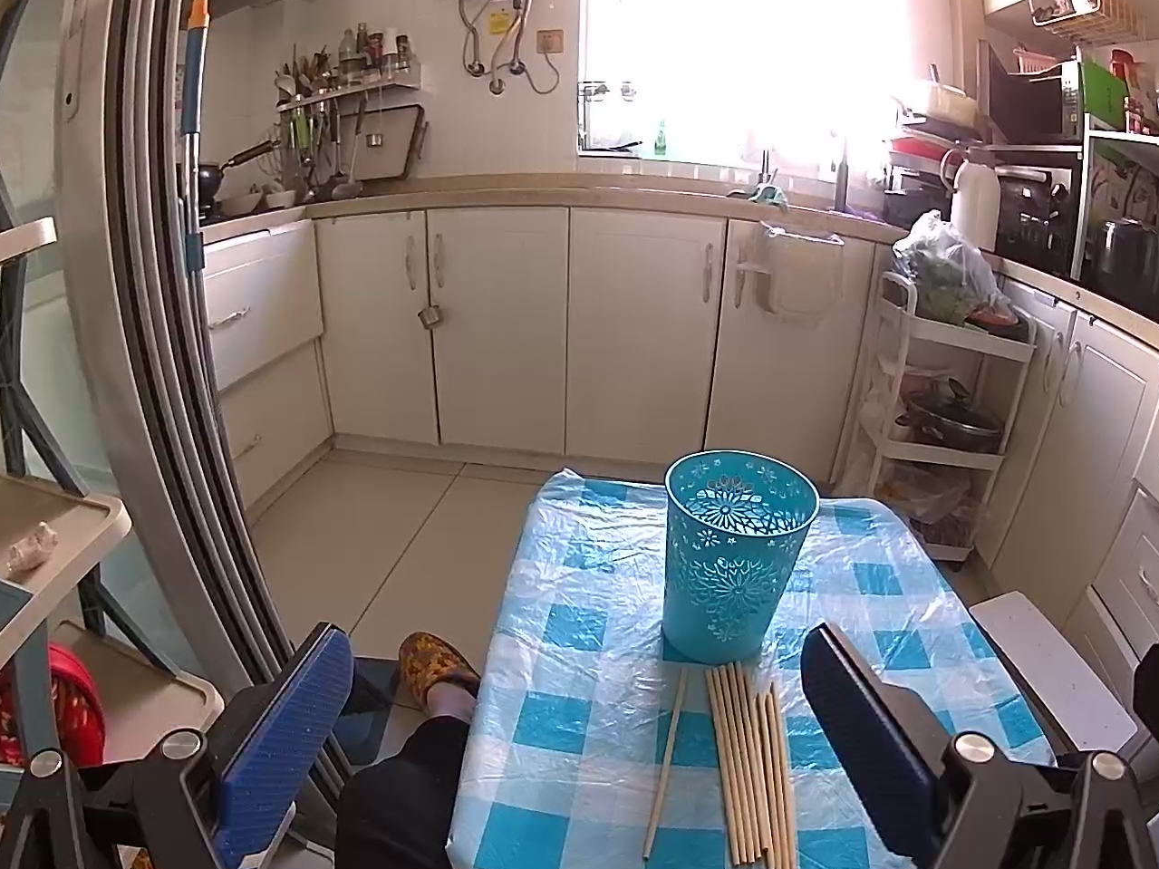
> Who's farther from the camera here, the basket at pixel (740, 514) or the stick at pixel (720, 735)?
The more distant is the basket.
